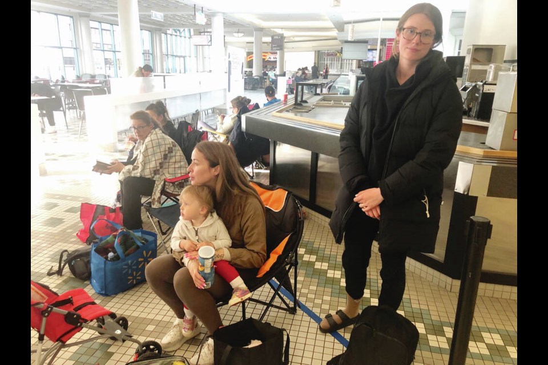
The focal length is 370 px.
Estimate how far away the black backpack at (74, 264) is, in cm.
269.7
